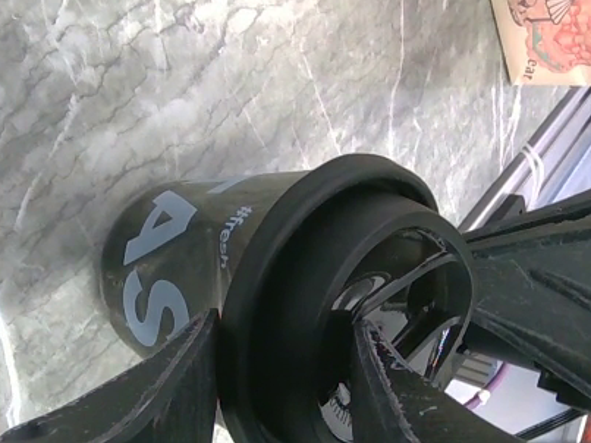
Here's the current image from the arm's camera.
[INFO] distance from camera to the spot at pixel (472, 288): 164 millimetres.
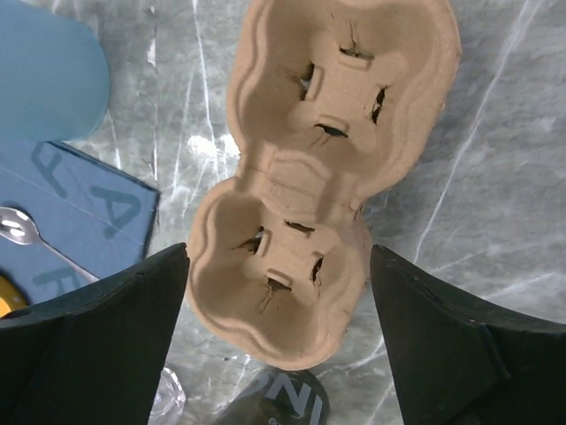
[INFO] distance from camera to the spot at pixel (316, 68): 205 millimetres.
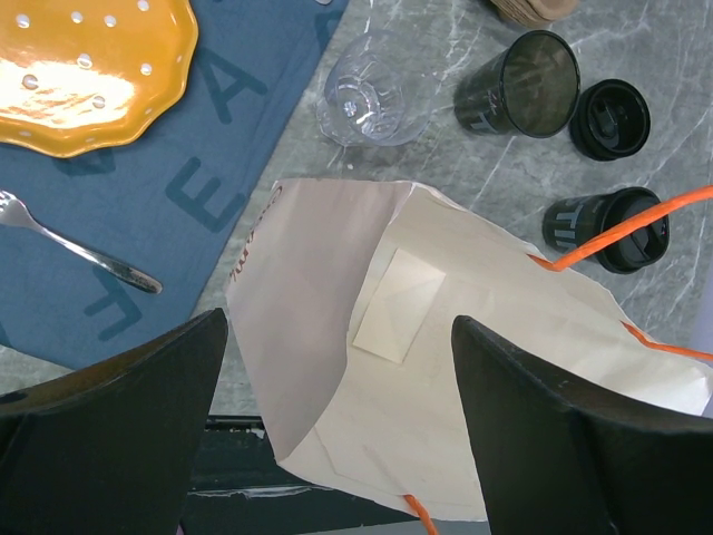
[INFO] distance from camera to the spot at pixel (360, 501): 480 millimetres.
